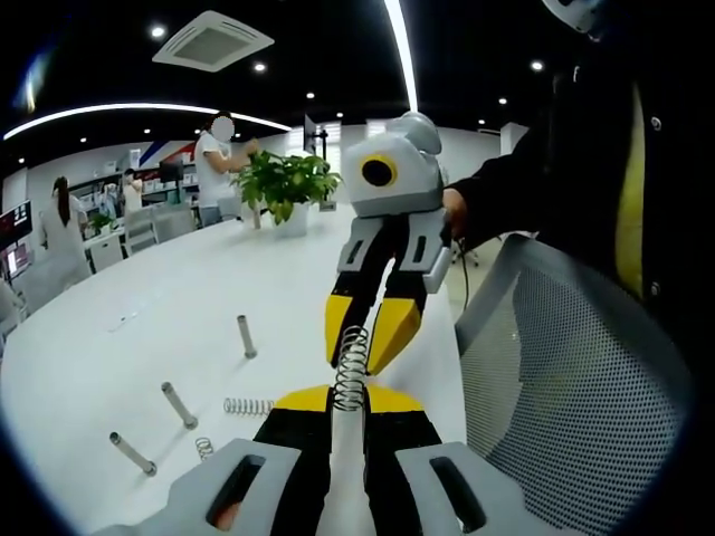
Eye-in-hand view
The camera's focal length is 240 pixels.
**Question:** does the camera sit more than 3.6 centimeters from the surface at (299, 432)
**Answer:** yes

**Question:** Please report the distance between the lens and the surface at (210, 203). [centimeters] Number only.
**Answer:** 132.2

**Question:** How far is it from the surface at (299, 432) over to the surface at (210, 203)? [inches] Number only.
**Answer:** 65.1

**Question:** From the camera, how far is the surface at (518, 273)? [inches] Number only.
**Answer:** 9.9

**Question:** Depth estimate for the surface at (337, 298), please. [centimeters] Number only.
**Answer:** 16.2

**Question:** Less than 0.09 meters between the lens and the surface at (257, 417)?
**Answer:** no

